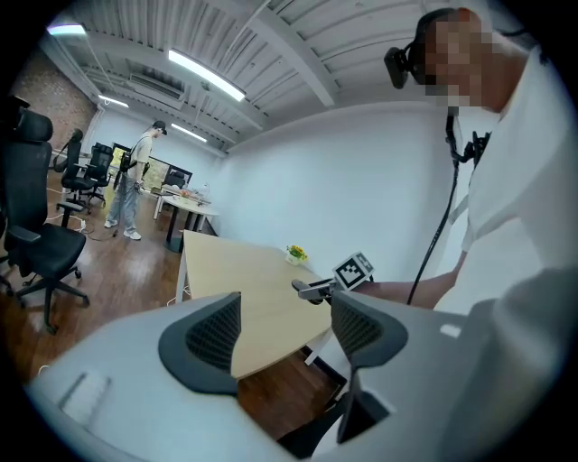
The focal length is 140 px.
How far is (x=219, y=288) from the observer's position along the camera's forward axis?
0.506 meters

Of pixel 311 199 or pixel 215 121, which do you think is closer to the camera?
pixel 311 199

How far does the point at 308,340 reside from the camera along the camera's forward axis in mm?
407

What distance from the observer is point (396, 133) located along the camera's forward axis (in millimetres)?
933

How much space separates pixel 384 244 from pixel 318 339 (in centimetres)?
95.7

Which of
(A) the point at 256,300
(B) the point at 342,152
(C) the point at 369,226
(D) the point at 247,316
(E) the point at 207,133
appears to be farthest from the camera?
(E) the point at 207,133

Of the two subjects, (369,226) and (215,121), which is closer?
(369,226)

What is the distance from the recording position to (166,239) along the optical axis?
195.1 centimetres

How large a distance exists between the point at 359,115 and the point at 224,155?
209.30 inches

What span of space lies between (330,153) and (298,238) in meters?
1.044

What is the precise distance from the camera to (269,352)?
0.310 metres

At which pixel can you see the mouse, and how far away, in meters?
(302, 285), 0.379 meters

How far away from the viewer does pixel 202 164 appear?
194.26 inches

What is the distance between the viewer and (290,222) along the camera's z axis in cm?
160.4

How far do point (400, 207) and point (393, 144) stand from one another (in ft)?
2.066

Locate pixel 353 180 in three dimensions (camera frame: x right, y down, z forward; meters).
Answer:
(0.608, -0.464, 1.175)

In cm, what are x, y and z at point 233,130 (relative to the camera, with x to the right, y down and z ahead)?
(-182.8, -325.8, 372.5)

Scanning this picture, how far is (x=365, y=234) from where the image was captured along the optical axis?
101.3 cm
